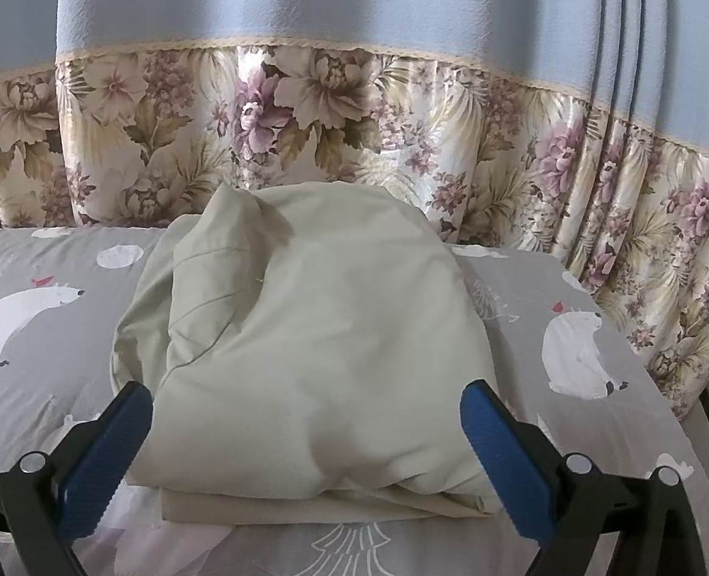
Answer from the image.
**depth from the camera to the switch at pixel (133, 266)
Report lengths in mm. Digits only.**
switch not found

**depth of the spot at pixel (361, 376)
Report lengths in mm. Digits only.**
206

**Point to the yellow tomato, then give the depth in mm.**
not found

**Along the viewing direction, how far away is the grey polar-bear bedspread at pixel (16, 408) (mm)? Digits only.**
191

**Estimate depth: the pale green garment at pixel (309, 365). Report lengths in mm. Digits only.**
209

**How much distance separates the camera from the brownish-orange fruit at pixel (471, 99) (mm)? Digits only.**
not in this picture

